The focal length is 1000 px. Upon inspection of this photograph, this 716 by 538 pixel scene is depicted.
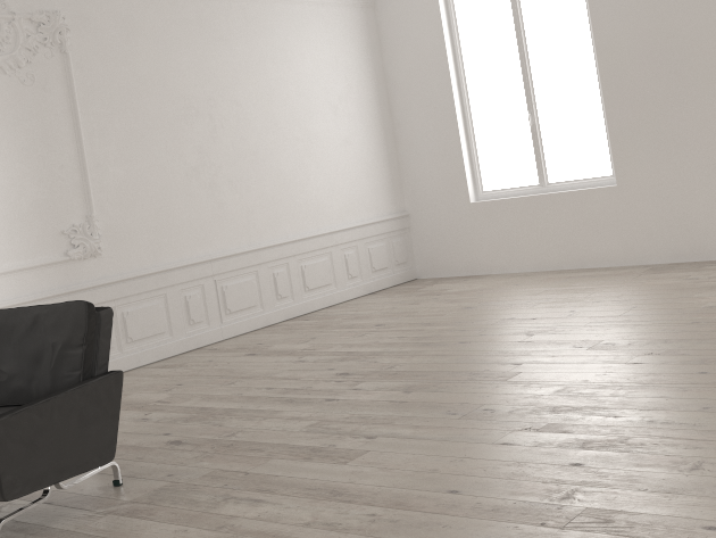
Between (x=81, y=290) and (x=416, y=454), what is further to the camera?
(x=81, y=290)

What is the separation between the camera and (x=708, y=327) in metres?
6.88

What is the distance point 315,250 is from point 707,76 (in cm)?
424

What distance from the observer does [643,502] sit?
3.93 m

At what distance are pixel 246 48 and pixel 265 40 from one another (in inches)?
12.7

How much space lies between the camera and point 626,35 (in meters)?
9.99

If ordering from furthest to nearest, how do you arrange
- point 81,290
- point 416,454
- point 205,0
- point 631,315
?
point 205,0 → point 81,290 → point 631,315 → point 416,454

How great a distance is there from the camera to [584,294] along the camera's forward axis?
29.7 ft

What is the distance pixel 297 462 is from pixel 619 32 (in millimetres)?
6604

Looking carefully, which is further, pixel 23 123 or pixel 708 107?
pixel 708 107

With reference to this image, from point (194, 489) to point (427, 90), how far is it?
24.5 ft

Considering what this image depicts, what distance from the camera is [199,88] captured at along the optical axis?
31.0 ft

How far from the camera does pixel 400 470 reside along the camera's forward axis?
4752 millimetres

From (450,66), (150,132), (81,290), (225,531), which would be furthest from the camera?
(450,66)

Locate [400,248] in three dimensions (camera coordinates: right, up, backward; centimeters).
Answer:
(50, 25, -1181)

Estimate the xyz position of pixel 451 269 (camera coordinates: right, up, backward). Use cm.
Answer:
(108, 1, -1174)

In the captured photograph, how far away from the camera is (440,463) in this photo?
15.6 feet

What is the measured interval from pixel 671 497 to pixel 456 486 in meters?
0.90

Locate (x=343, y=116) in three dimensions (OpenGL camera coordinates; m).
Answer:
(-0.16, 1.70, -11.15)

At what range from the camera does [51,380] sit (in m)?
4.97

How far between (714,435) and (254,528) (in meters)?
2.06

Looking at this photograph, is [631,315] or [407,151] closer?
[631,315]

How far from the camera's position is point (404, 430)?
5425mm
